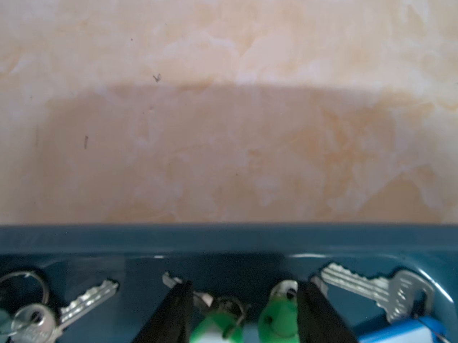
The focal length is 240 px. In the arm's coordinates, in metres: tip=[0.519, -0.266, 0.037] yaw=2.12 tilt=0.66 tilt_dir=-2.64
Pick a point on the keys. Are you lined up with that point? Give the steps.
Keys: at (360, 282)
Going straight down, the gripper lands at: (241, 281)
Error right in the image: about 0.056 m
Error up in the image: about -0.002 m
Image right, in the arm's axes = (cos(yaw), sin(yaw)) = (cos(2.12), sin(2.12)) = (-0.522, 0.853)
Image up, in the arm's axes = (-sin(yaw), cos(yaw)) = (-0.853, -0.522)
Move = error right * image right + error up * image up = 0.056 * (-0.522, 0.853) + (-0.002) * (-0.853, -0.522) = (-0.028, 0.049) m
New position = tip + move = (0.519, -0.266) + (-0.028, 0.049) = (0.491, -0.217) m
Distance to move = sqrt((-0.028)^2 + 0.049^2) = 0.056 m
Lined up (within 0.02 m)? 0.056 >= 0.02, so no
